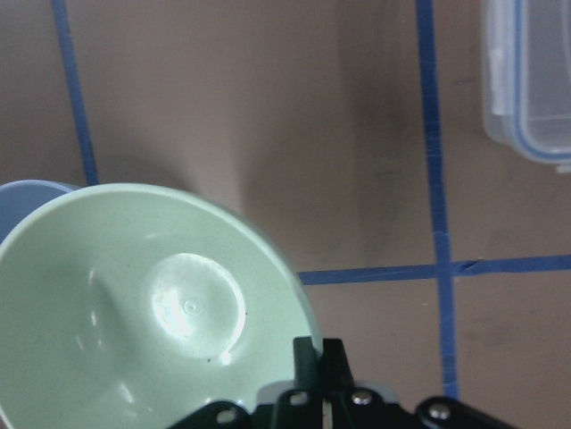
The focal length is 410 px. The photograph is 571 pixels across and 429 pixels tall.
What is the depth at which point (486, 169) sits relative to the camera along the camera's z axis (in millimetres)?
260

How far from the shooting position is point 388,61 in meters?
0.257

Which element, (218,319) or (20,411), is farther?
(218,319)

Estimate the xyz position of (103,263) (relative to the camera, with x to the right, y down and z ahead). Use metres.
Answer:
(-0.083, 0.022, 0.186)

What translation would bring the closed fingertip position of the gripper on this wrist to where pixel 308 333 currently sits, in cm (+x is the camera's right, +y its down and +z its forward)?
(-0.4, -1.2, -0.2)

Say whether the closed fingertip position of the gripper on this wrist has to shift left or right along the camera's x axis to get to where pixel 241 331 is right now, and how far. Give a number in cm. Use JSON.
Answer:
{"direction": "left", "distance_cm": 3.4}

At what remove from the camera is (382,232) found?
0.279m

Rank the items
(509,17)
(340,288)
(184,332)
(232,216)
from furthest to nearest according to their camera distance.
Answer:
1. (340,288)
2. (184,332)
3. (509,17)
4. (232,216)

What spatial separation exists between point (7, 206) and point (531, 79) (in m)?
0.305

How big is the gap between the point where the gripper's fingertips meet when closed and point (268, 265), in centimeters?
4.2

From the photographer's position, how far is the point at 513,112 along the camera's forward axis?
7.15 inches

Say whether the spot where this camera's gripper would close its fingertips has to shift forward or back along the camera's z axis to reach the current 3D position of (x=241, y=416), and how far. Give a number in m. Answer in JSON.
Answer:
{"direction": "back", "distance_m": 0.054}

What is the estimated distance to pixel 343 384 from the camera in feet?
0.403

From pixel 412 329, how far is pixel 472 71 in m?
0.172

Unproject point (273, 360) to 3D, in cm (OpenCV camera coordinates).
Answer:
(-0.6, 6.5, 18.5)

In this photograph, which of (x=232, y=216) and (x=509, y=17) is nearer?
(x=232, y=216)

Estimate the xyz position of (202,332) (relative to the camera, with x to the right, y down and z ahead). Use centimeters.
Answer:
(-4.2, 5.8, 20.5)

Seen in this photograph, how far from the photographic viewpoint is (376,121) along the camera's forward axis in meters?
0.265

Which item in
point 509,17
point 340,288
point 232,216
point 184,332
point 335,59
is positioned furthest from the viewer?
point 340,288

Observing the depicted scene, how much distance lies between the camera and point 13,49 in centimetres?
29.7

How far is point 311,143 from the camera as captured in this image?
27.5 centimetres

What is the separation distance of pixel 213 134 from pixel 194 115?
0.061 feet

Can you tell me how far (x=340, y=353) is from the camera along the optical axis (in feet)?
0.470

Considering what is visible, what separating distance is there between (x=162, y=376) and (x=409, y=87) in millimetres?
216

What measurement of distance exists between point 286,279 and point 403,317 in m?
0.172

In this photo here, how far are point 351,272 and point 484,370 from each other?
0.114m

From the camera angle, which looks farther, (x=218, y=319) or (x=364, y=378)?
(x=364, y=378)
